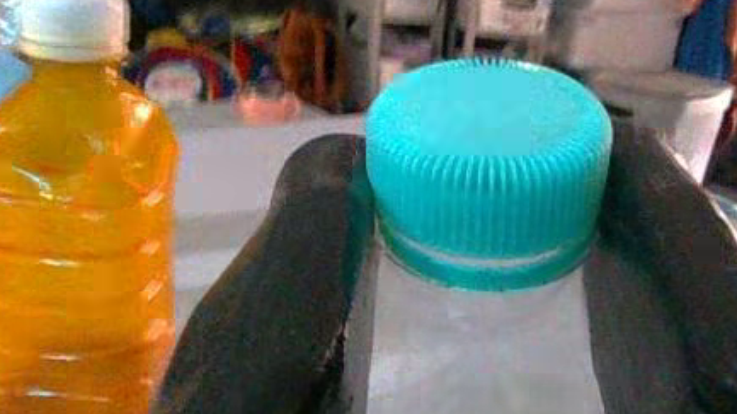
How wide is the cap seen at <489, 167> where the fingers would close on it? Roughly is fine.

roughly 3 centimeters

